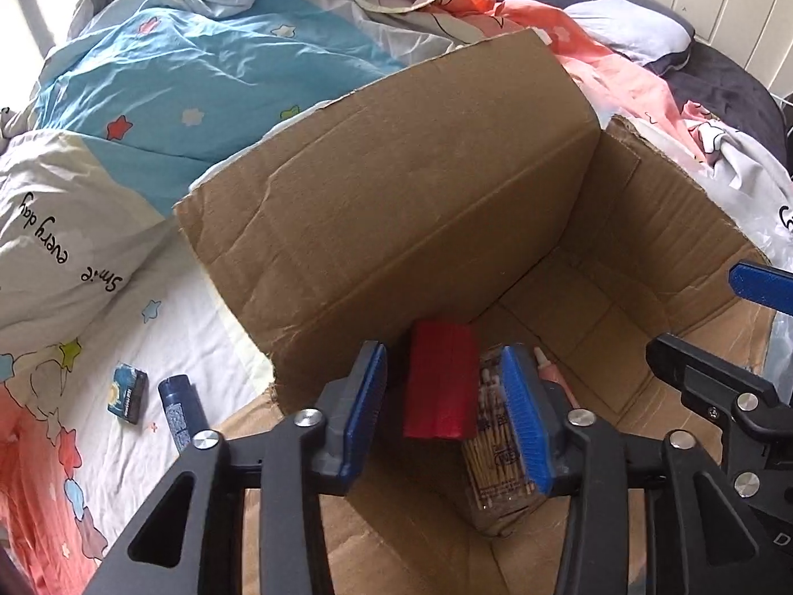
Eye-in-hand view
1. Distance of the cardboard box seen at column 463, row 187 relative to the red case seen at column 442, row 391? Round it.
about 4 inches
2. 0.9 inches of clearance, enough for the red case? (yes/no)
no
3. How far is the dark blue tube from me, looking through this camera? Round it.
about 9 inches
